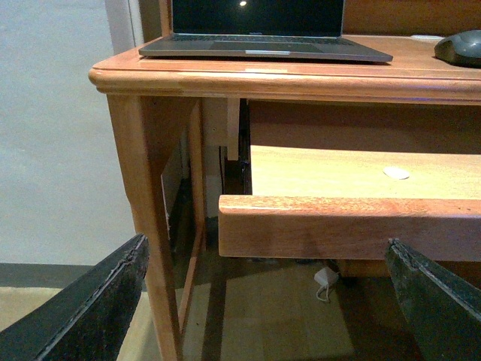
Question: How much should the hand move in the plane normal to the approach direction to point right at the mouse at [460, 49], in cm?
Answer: right 25.8 centimetres / up 3.1 centimetres

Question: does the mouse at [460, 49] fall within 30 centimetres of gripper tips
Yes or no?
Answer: no

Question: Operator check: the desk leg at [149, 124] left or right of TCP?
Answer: left

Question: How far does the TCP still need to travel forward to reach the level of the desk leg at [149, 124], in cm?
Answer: roughly 26.2 centimetres

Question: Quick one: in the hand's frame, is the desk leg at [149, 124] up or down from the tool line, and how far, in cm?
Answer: down 4.5 centimetres

